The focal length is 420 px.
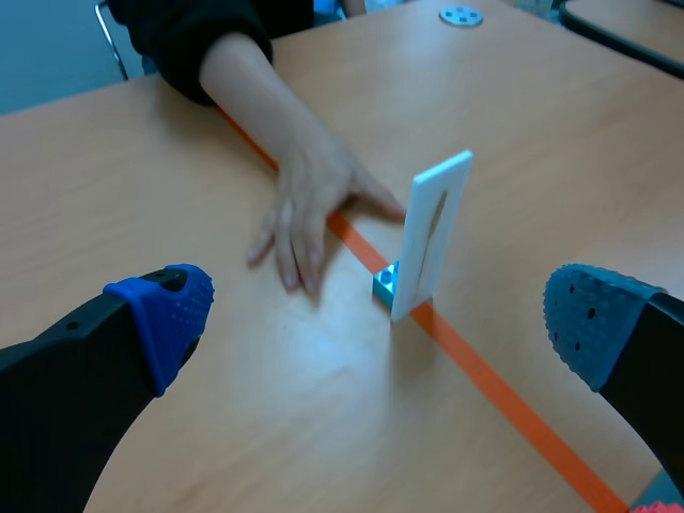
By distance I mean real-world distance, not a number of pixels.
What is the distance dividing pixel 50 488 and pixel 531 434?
29.8cm

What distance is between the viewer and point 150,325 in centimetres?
8.7

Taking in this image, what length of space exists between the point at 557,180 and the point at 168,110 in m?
0.45

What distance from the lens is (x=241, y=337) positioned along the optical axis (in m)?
0.33

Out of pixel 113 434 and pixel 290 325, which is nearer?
pixel 113 434

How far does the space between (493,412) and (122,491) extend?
25.2 centimetres

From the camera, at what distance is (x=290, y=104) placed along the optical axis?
0.41 m

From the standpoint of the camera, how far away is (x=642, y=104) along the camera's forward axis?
53.1 centimetres

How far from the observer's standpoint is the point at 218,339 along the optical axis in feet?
1.07

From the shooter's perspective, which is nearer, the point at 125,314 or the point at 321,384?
the point at 125,314

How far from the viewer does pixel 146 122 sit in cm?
48.0

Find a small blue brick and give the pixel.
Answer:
(384, 284)

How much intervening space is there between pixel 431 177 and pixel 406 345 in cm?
14.7

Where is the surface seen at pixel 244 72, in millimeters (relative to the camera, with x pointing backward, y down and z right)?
(-425, -196, -103)

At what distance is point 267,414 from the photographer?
294 mm

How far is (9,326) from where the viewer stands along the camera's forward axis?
1.073 feet

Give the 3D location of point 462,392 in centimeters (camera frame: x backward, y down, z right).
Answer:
(-30.7, 9.4, 8.5)

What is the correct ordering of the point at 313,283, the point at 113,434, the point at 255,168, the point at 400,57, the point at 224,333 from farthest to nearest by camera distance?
the point at 400,57 > the point at 255,168 > the point at 313,283 > the point at 224,333 > the point at 113,434
